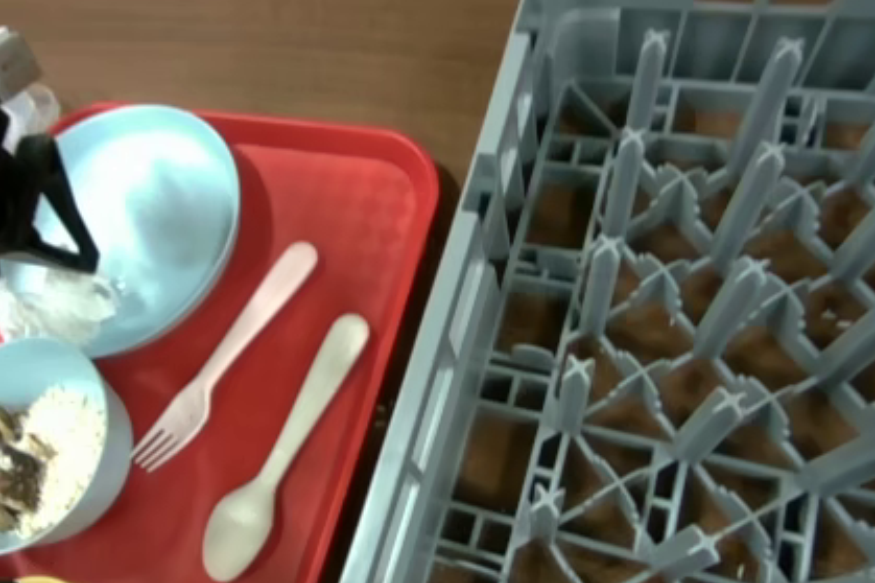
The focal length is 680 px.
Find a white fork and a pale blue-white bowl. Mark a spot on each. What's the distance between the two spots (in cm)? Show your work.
White fork: pixel (180, 423), depth ≈ 37.8 cm
Pale blue-white bowl: pixel (36, 364), depth ≈ 38.6 cm
Gap in the image plane ≈ 9.1 cm
Depth gap = 38.6 − 37.8 = 0.8 cm
Total distance = √(gap in the image plane² + depth gap²) = √(9.1² + 0.8²) = 9.1 cm
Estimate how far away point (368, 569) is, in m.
0.238
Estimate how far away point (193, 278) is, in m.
0.418
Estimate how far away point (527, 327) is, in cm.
34.8
